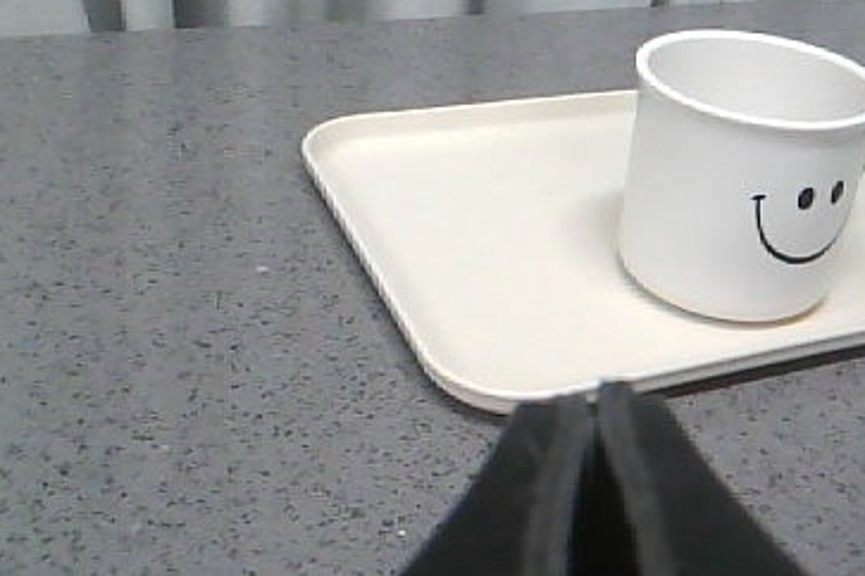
Question: Let's figure out how wide the mug is. I need it in cm. Number only.
Answer: 8.4

Question: Please report the distance between the lens and the mug. I need it in cm. Number only.
Answer: 40.2

